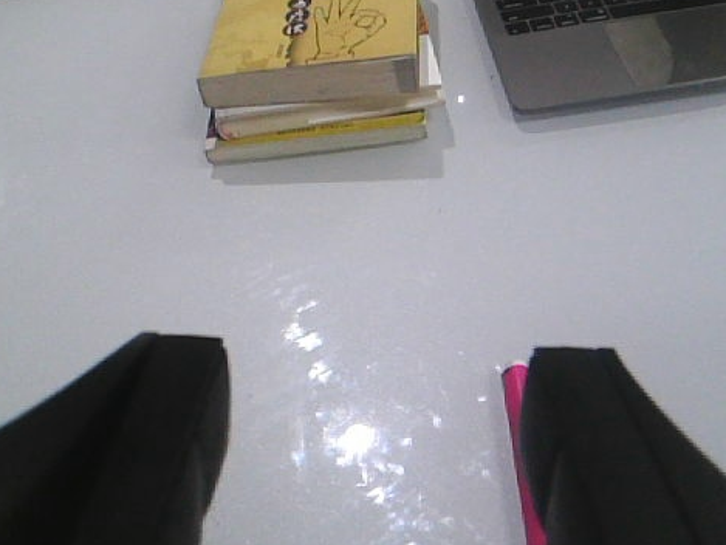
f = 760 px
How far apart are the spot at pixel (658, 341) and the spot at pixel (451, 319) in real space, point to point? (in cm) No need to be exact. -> The estimated distance from the spot at pixel (451, 319) to the spot at pixel (658, 341) is 11 cm.
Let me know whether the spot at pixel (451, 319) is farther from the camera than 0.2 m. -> Yes.
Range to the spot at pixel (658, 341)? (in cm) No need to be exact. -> Looking through the camera, the spot at pixel (658, 341) is about 39 cm away.
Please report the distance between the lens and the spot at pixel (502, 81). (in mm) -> In this image, the depth of the spot at pixel (502, 81) is roughly 536 mm.
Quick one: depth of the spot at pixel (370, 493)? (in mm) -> From the lens, the spot at pixel (370, 493) is about 359 mm away.
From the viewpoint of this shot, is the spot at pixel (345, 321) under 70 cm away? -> Yes.
